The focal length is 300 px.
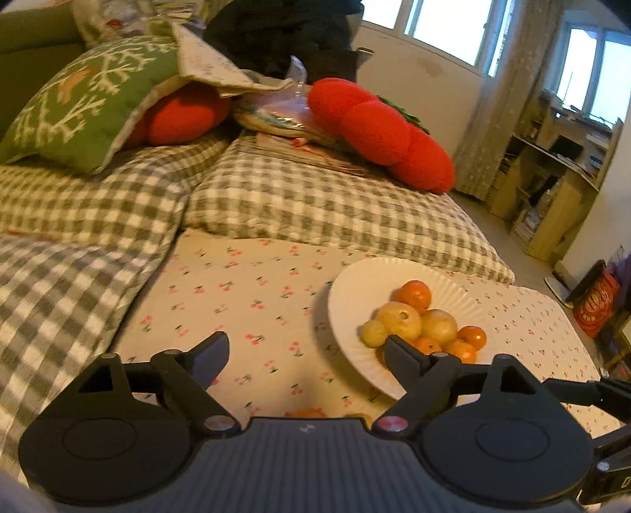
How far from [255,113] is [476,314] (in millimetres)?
541

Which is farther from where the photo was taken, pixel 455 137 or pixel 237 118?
pixel 455 137

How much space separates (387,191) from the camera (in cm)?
48.2

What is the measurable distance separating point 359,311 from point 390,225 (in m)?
0.18

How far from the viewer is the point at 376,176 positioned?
53.3 cm

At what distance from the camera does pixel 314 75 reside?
0.85 metres

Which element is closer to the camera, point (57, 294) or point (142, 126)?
point (57, 294)

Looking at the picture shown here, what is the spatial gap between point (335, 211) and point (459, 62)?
233.4cm

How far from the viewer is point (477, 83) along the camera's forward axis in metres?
1.74

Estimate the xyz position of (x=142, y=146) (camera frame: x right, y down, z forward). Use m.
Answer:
(-0.291, -0.220, 0.430)

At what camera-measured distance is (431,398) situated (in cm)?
6.9

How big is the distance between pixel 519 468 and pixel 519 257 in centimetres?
201.1

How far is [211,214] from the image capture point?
0.37 metres

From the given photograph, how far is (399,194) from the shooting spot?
48.7 centimetres

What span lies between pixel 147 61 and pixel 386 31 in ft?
6.96

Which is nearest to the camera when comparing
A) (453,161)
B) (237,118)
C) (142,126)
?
(142,126)

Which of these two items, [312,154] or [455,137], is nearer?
[312,154]

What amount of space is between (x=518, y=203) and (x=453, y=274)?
7.295 ft

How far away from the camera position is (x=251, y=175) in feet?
1.33

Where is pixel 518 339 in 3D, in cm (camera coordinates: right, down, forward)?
(34.1, 11.2, 37.2)

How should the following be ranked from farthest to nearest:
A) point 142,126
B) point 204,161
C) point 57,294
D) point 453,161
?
1. point 453,161
2. point 204,161
3. point 142,126
4. point 57,294

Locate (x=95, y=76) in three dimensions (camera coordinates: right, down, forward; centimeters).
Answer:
(-30.7, -28.1, 27.1)

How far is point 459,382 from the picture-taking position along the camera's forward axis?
8.2 centimetres
